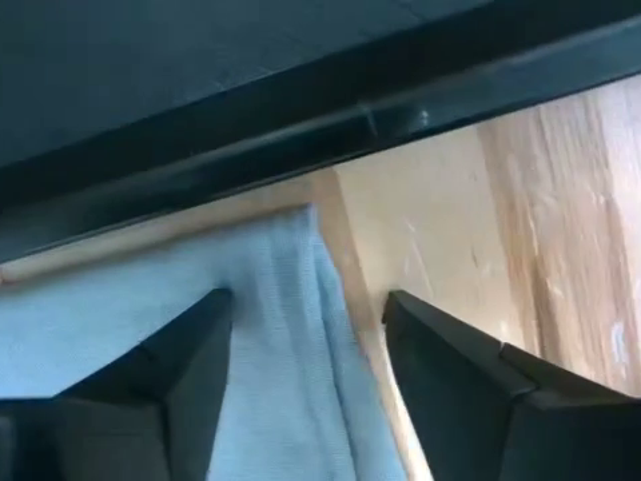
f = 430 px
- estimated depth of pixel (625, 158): 94 mm
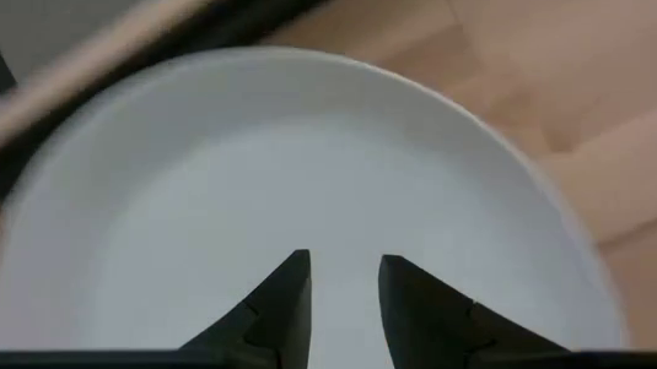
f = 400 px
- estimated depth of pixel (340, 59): 156 mm
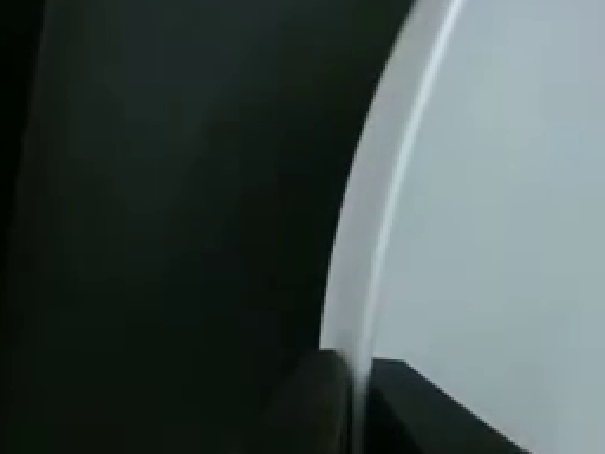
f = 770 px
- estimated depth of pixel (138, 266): 228 mm
